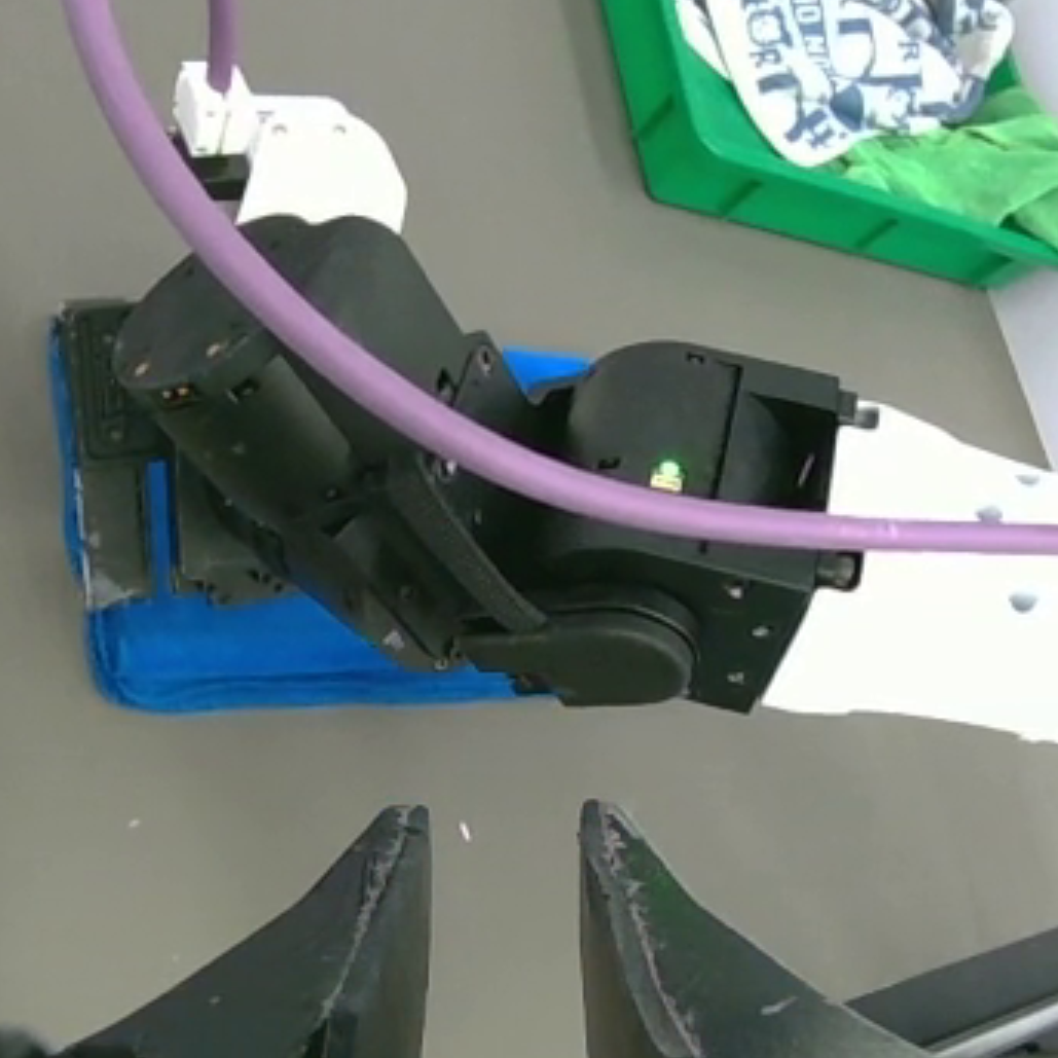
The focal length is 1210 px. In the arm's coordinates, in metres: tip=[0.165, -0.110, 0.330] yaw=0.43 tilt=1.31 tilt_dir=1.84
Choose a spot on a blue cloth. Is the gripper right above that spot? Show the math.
Blue cloth: pixel (165, 655)
Spot straight below the gripper: (10, 1045)
Offset right in the picture ~ 0.031 m
Offset up in the picture ~ 0.142 m
Picture right, in the arm's axes = (cos(yaw), sin(yaw)) = (cos(0.43), sin(0.43)) = (0.909, 0.417)
Picture up, in the arm's axes = (-sin(yaw), cos(yaw)) = (-0.417, 0.909)
Move = offset right * picture right + offset up * picture up = 0.031 * (0.909, 0.417) + 0.142 * (-0.417, 0.909) = (-0.031, 0.142) m
New position = tip + move = (0.165, -0.110) + (-0.031, 0.142) = (0.134, 0.032) m
Distance to move = sqrt((-0.031)**2 + 0.142**2) = 0.145 m
Lined up (within 0.02 m)? 0.145 >= 0.02, so no
